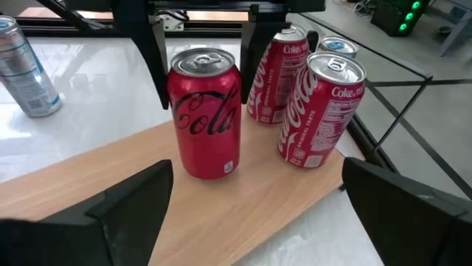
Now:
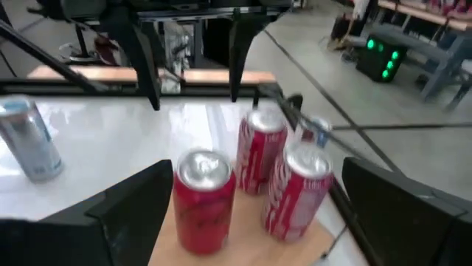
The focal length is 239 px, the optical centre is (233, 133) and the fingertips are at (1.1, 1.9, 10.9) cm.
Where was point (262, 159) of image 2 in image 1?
[279, 79]
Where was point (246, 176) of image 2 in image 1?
[260, 103]
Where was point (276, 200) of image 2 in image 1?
[297, 120]
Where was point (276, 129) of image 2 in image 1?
[297, 40]
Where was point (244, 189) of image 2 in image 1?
[257, 118]
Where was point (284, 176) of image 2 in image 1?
[308, 87]
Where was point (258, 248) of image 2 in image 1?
[274, 175]
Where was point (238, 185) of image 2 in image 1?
[250, 112]
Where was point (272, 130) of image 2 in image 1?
[292, 41]
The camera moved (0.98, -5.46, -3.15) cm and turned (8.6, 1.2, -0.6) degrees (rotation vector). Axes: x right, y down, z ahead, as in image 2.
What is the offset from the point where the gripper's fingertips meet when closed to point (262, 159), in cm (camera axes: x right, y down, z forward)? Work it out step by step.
In image 1: (279, 79)
Lens distortion: small
Without the rotation = (279, 79) rotated by (-8.6, -1.2, 0.6) degrees = (273, 116)
Shift in y = 116 - 159 = -43 px
Pixels from centre = 116 - 133 = -17 px
Depth = (focal length × move down - pixels from centre × move ahead) / shift = (239 × (-5.46) - (-17) × (-3.15)) / (-43) = (-1304.94 - 53.55) / (-43) = -1358.49 / (-43) = 31.6 cm
Right of the camera = (x - centre x) × depth / focal length = (262 - 233) × 31.6 / 239 = 3.8 cm
Down from the camera = (y - centre y) × depth / focal length = (159 - 133) × 31.6 / 239 = 3.4 cm
From the fingertips = (right, down, depth) - fingertips = (3.8, 3.4, 31.6) - (1.1, 1.9, 10.9) = (2.7, 1.5, 20.7) cm
Between the fingers? no
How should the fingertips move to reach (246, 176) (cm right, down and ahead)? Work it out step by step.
In image 1: (260, 103)
Lens distortion: small
Without the rotation = (260, 103) rotated by (-8.6, -1.2, 0.6) degrees = (255, 139)
Shift in y = 139 - 176 = -37 px
Pixels from centre = 139 - 133 = 6 px
Depth = (focal length × move down - pixels from centre × move ahead) / shift = (239 × (-5.46) - 6 × (-3.15)) / (-37) = (-1304.94 - (-18.9)) / (-37) = -1286.04 / (-37) = 34.8 cm
Right of the camera = (x - centre x) × depth / focal length = (246 - 233) × 34.8 / 239 = 1.9 cm
Down from the camera = (y - centre y) × depth / focal length = (176 - 133) × 34.8 / 239 = 6.3 cm
From the fingertips = (right, down, depth) - fingertips = (1.9, 6.3, 34.8) - (1.1, 1.9, 10.9) = (0.8, 4.4, 23.9) cm
Between the fingers? no
